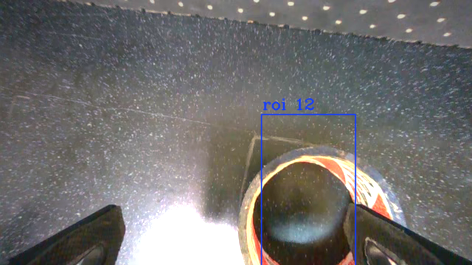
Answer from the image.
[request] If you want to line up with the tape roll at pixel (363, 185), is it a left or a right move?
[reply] Right.
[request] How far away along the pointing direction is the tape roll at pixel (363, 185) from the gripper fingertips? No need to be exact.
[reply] 0.04 meters.
